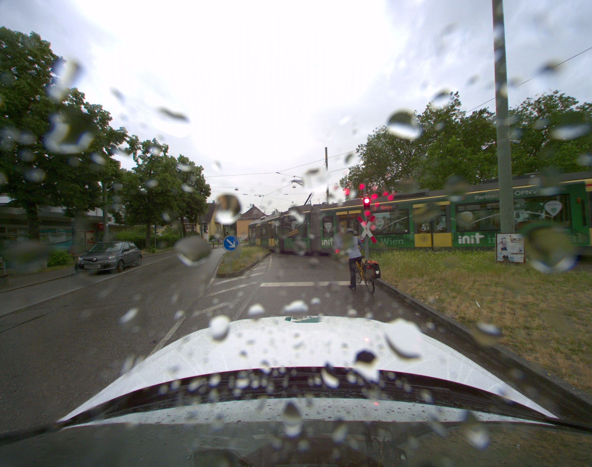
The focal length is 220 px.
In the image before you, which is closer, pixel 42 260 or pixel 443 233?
pixel 443 233

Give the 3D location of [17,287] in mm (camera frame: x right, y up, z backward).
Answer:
(-9905, -1925, -7768)

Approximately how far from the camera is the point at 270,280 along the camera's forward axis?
8.83 meters

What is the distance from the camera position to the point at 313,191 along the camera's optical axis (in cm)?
1625

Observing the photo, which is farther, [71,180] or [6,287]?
[71,180]

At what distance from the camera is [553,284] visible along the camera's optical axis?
200 inches

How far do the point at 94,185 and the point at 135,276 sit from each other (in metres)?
10.0

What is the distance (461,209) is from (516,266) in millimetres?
4406

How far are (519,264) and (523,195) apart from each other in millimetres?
4142

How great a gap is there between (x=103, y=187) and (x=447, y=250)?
23.8 m

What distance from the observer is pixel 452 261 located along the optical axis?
6.76 meters

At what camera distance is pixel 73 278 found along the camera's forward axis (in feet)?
31.7

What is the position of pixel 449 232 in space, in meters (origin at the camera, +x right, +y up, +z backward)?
(6.87, -0.03, -10.19)

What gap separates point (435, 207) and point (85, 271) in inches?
703

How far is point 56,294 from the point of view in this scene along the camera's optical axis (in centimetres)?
698

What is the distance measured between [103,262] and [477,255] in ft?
51.4

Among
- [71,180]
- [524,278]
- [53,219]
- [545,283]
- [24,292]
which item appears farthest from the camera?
[53,219]

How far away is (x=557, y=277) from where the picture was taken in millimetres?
5487

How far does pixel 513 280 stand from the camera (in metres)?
5.58

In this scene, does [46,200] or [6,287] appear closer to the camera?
[6,287]

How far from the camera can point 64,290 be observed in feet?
24.4

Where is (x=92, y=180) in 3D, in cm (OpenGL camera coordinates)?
(-1293, 316, -1377)

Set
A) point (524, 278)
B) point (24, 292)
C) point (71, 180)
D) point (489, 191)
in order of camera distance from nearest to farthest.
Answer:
point (524, 278) → point (24, 292) → point (489, 191) → point (71, 180)
